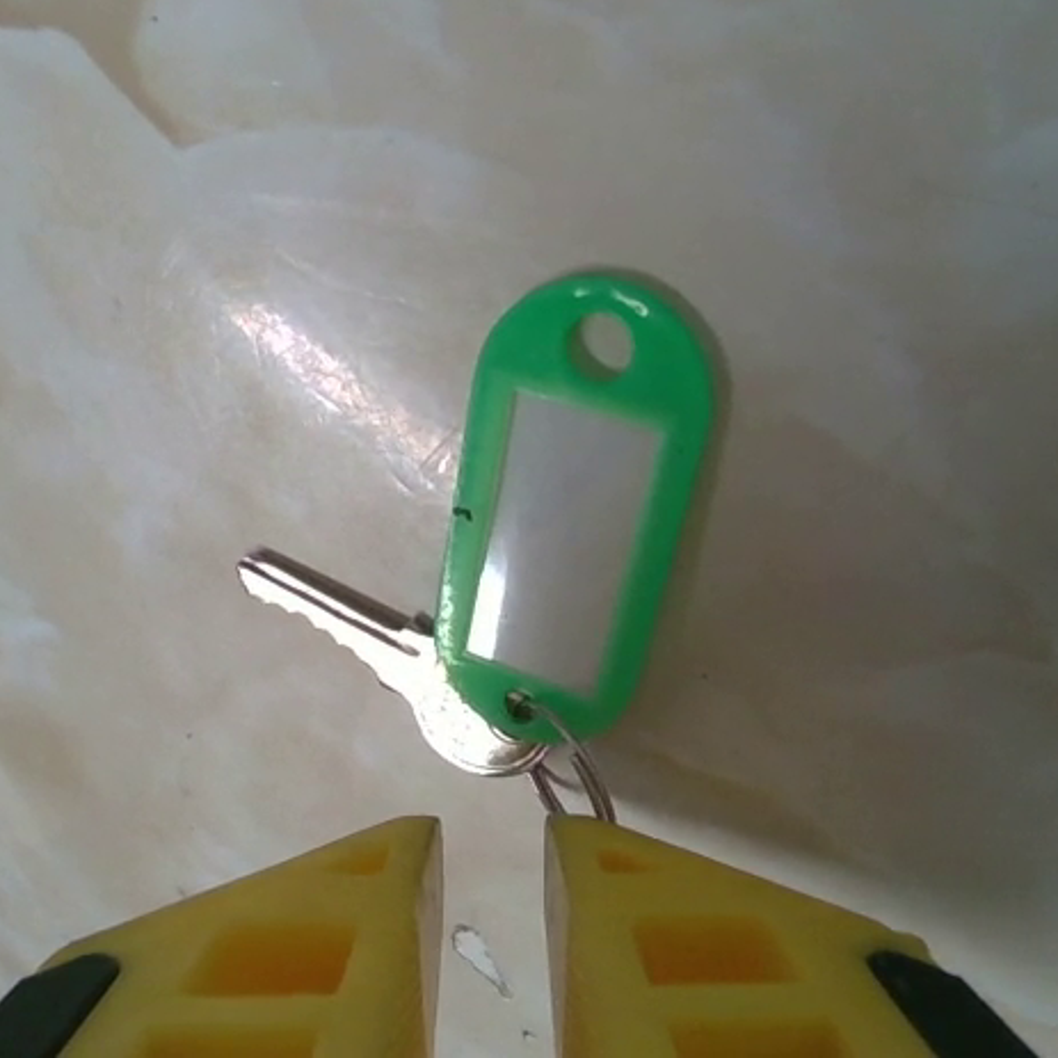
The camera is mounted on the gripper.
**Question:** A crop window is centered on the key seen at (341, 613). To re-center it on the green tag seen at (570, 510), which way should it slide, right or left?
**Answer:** Right

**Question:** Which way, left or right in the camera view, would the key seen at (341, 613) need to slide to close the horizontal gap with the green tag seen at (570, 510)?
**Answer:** Right

